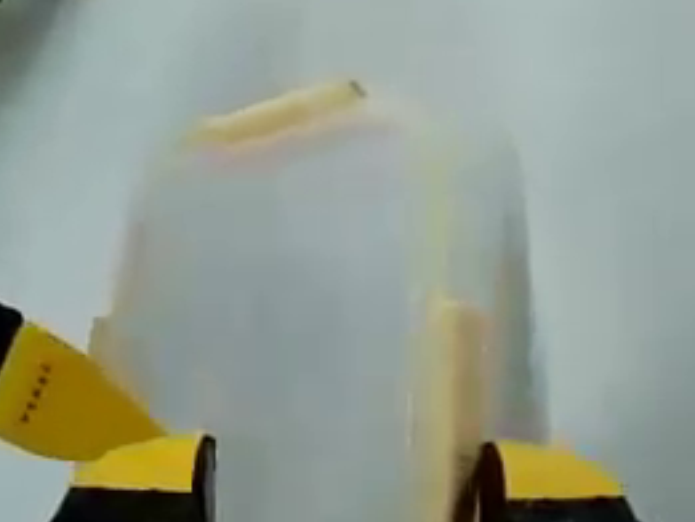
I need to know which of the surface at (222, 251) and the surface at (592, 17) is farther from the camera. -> surface at (222, 251)
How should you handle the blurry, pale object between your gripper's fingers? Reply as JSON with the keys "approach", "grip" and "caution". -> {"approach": "slow", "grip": "gentle", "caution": "its edges look blurred, so get a clearer view before closing on it"}
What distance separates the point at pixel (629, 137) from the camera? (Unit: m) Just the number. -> 0.172
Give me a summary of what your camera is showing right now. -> I'm looking at a plain, pale grey surface, and much of the view is blurred. A pale object with cream-coloured strips along its edges is in the middle. Yellow and black parts of the gripper show along the bottom and left.
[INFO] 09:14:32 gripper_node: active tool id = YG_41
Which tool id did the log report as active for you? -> YG_41
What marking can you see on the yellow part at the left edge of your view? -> It has a short row of small dark marks on it.
